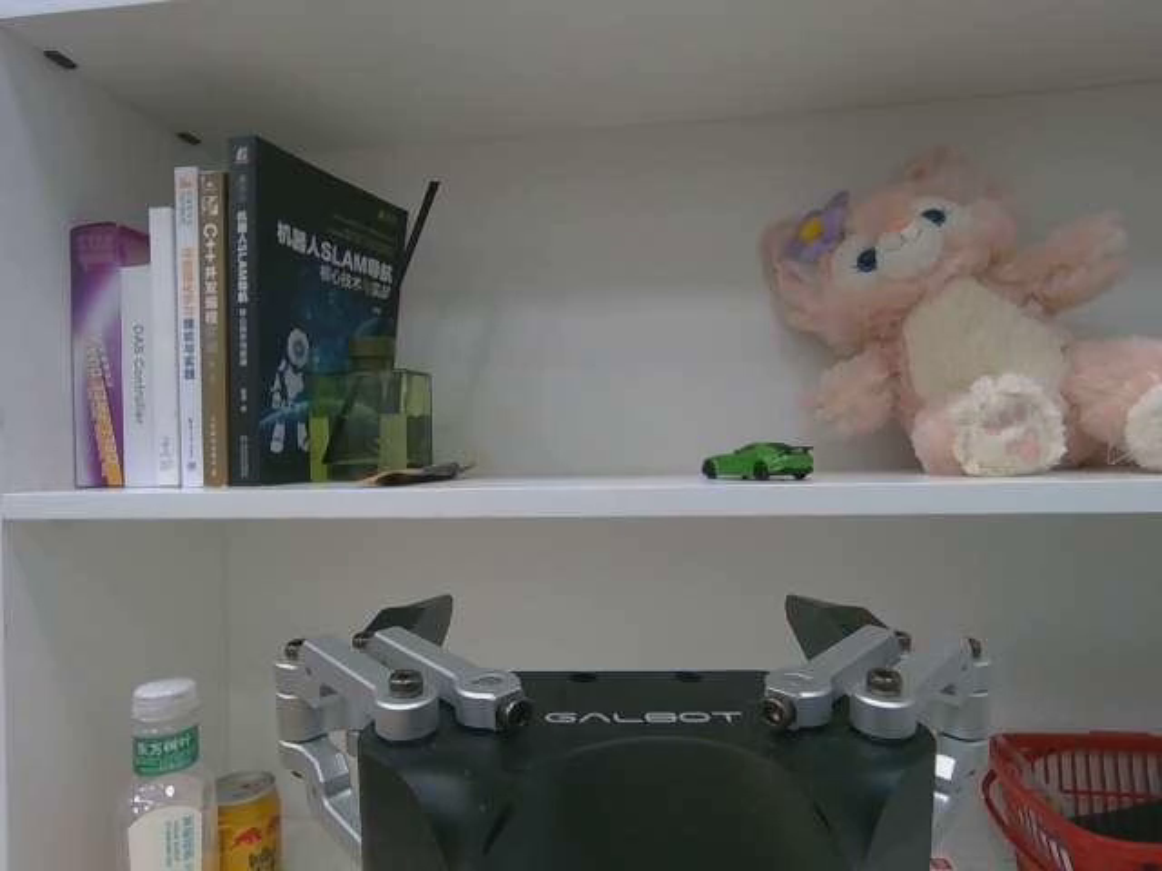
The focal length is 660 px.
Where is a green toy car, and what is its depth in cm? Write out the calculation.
Position in the image: (758, 461)
Endpoints: (703, 461), (812, 461)
Span in pixels = 812 - 703 = 109 px
True span: about 7.6 cm
Depth = focal length * true span / span in pixels = 660 * 7.6 / 109 = 46.0 cm
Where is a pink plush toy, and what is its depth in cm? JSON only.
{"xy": [954, 327], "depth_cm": 51.5}
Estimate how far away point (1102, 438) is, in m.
0.467
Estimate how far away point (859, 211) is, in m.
0.555
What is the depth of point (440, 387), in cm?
68.4
